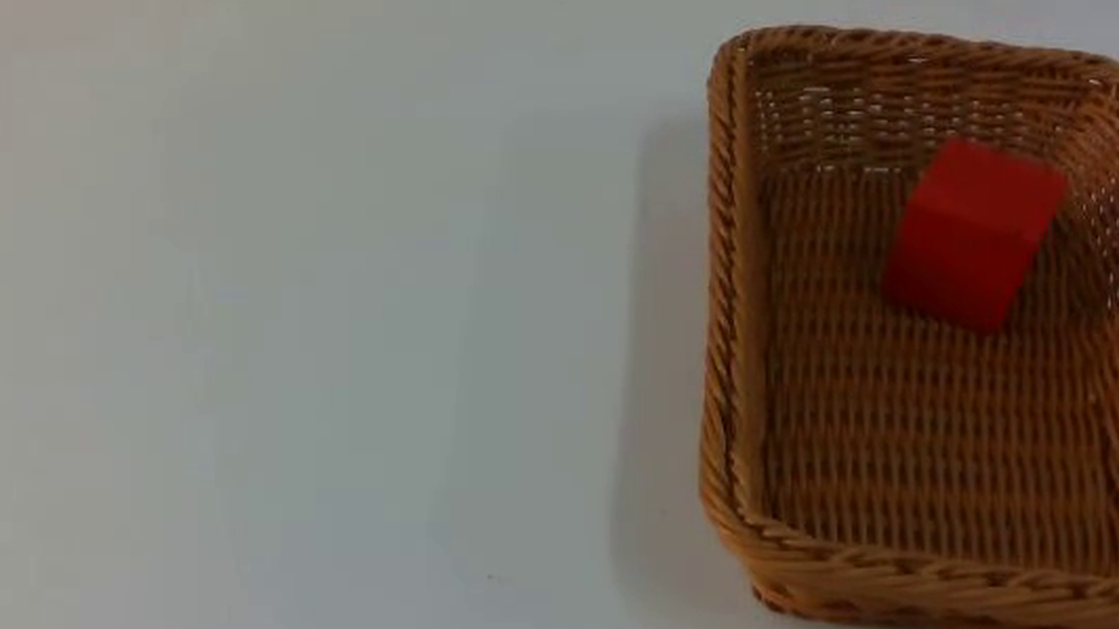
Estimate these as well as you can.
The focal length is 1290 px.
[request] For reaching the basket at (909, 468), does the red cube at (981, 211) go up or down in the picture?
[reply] down
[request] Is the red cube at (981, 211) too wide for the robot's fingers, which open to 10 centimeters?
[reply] Nope
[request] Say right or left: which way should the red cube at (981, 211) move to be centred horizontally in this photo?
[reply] left
